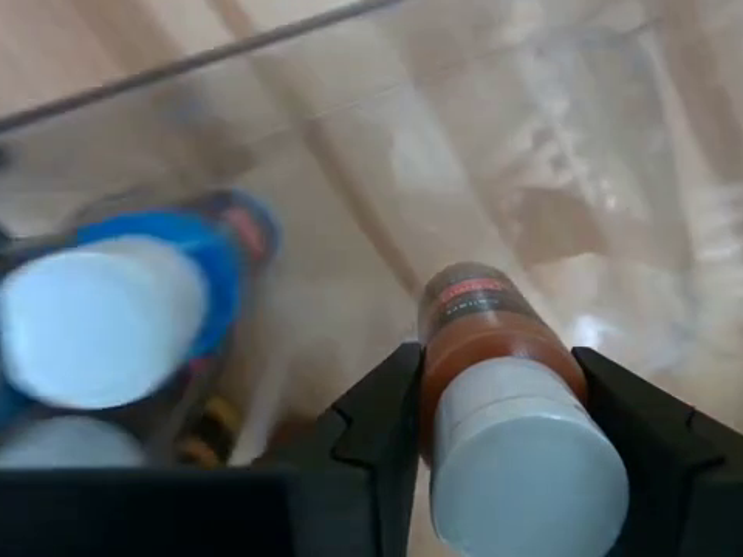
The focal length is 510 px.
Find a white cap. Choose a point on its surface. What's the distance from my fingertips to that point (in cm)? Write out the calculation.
Where the fingertips would meet: pixel (497, 365), depth: about 10.9 cm
White cap: pixel (530, 477), depth: about 6.4 cm
Forward = object depth - fingertip depth = 6.4 - 10.9 = -4.5 cm
Right of the fingertips: about 0.0 cm
Down from the fingertips: about 0.7 cm
Distance = sqrt(forward^2 + right^2 + down^2) = sqrt((-4.5)^2 + 0.0^2 + 0.7^2) = 4.6 cm
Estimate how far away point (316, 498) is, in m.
0.04
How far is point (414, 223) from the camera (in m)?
0.19
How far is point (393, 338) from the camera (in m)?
0.20
